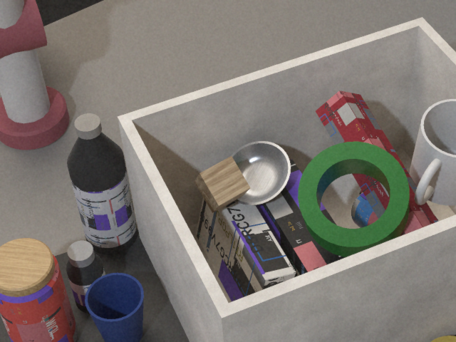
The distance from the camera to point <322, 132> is 120 cm.
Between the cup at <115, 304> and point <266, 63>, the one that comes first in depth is the cup at <115, 304>.
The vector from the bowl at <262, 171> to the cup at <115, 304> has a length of 24 cm.
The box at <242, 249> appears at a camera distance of 107 cm.
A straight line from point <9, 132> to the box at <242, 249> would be 43 cm long.
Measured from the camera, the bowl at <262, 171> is 112 cm away.
